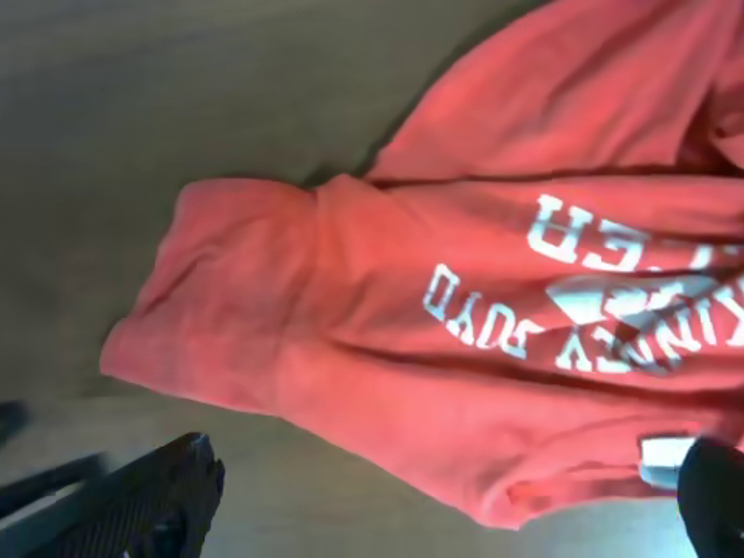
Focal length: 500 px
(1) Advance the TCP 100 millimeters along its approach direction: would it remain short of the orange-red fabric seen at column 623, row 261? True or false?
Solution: True.
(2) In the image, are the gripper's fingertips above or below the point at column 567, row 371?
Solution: Below.
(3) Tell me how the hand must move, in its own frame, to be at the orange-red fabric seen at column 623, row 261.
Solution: 113 millimeters to the right, 55 millimeters down, 232 millimeters forward.
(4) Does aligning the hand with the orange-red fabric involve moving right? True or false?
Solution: True.
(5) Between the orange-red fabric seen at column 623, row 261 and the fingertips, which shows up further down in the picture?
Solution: The fingertips.
